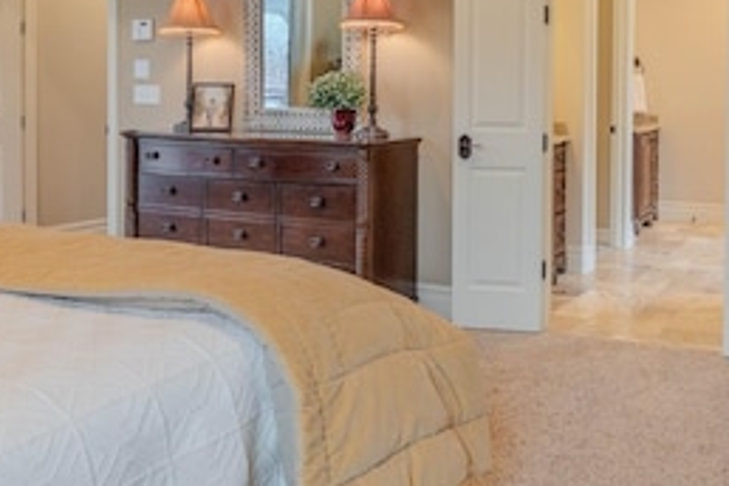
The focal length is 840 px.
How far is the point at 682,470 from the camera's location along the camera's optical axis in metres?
2.47

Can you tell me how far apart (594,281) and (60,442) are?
396 centimetres

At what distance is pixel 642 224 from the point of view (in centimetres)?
647

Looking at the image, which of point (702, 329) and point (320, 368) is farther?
point (702, 329)

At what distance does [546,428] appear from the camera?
2.83m

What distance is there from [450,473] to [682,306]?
2847mm

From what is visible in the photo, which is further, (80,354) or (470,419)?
(470,419)

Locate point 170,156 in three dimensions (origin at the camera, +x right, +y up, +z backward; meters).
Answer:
(-0.88, 0.43, -4.25)

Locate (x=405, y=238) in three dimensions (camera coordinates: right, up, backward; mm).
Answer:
(217, 29, -4092)

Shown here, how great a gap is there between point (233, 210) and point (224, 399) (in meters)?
2.62

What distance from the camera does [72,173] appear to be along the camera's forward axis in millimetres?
6130

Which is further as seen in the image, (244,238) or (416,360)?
(244,238)

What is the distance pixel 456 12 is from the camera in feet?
12.4

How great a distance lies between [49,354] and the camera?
1507mm

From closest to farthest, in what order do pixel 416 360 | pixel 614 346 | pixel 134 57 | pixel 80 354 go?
pixel 80 354 < pixel 416 360 < pixel 614 346 < pixel 134 57

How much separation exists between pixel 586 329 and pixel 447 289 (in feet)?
2.26

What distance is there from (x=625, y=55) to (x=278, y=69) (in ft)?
8.29

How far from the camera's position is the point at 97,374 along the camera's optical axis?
144 centimetres

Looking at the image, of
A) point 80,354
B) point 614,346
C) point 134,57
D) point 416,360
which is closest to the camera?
point 80,354

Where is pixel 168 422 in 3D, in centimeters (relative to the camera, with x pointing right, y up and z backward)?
(-28, -26, -144)

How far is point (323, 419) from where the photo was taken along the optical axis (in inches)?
60.6

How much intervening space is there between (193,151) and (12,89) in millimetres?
1815

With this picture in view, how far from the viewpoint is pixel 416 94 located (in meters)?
4.10
